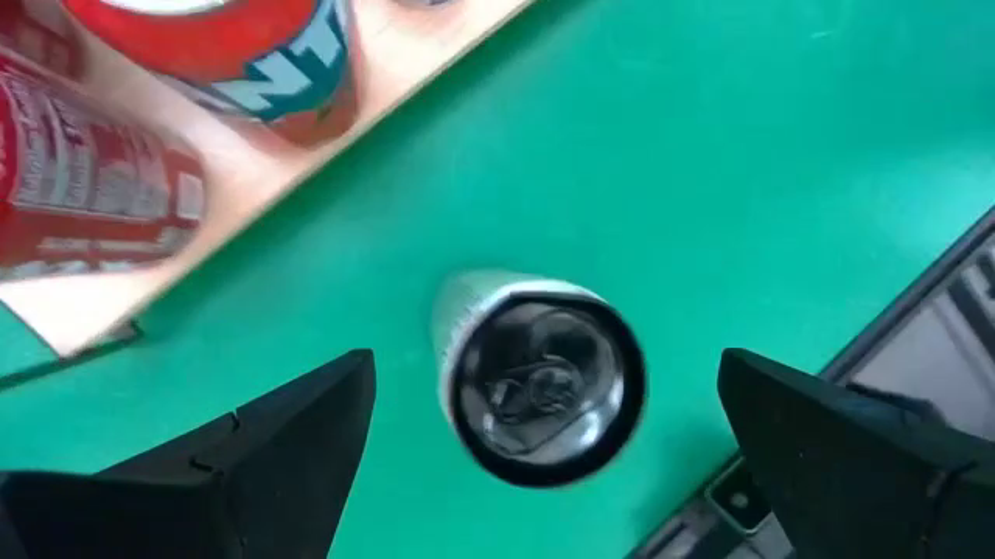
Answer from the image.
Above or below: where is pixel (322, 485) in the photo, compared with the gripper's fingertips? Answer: Below
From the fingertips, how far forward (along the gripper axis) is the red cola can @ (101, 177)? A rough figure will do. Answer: 5 cm
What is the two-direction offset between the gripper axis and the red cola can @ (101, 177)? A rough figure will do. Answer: Left: 13 cm and up: 4 cm
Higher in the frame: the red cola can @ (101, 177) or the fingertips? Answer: The red cola can @ (101, 177)
